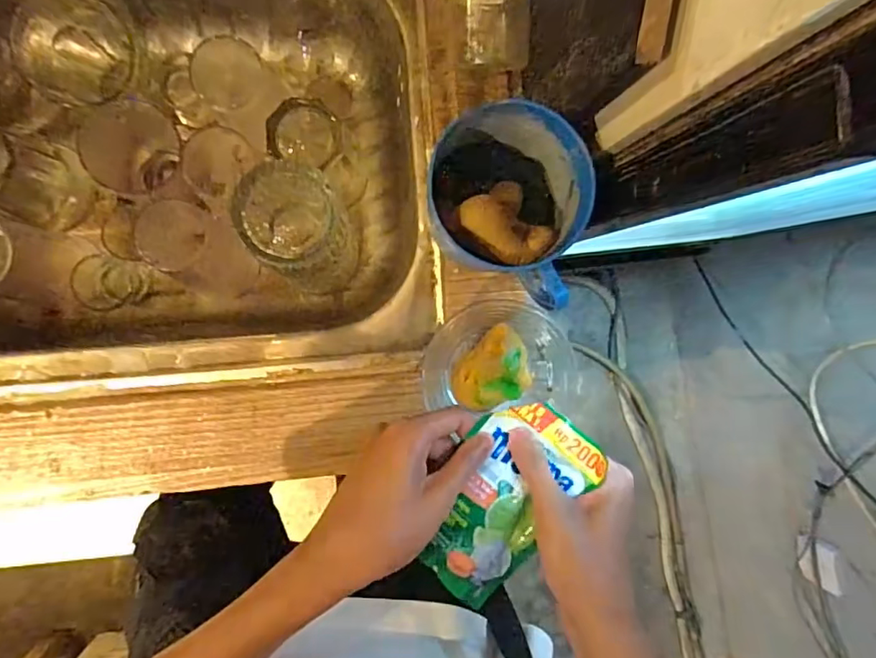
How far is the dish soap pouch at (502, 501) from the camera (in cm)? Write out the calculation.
Endpoints: (570, 420), (428, 567)
Physical size: about 14.1 cm
Apparent size = sqrt((570 - 428)^2 + (567 - 420)^2) = 204 px
Focal length: about 540 px
Distance from the camera = focal length * physical size / apparent size = 540 * 14.1 / 204 = 37.3 cm
